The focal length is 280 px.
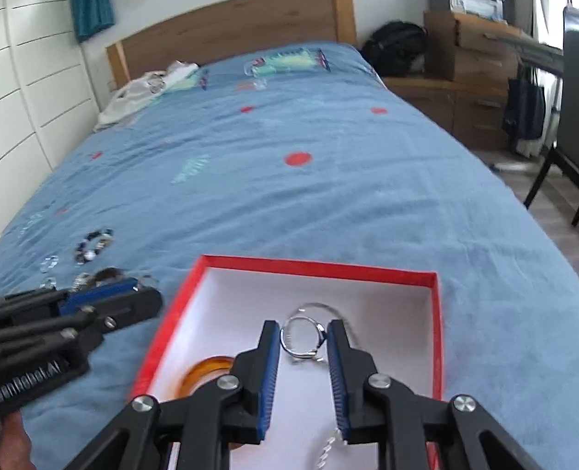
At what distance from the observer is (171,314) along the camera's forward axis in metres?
0.213

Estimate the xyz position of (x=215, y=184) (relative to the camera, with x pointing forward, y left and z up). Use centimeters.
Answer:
(42.6, 11.5, 7.9)

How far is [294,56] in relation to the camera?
3.680 ft

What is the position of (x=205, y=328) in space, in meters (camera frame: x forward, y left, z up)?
(0.238, 0.077, -0.084)

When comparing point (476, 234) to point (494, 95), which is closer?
point (476, 234)

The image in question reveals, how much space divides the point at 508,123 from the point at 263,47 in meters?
1.417

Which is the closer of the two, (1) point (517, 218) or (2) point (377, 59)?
(1) point (517, 218)

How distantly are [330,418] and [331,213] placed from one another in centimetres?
21.8

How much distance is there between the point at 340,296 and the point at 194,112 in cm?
83.8

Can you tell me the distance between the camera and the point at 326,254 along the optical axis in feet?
0.903

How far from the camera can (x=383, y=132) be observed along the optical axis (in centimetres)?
49.8

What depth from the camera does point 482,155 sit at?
4.408 ft

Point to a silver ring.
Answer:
(303,336)

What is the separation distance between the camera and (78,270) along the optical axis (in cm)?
32.9

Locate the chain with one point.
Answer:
(344, 469)

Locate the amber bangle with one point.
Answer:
(206, 370)

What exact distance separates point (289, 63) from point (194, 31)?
765 millimetres

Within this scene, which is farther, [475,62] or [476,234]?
[475,62]

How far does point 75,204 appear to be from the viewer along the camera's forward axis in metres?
0.507

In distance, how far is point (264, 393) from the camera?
0.238 feet
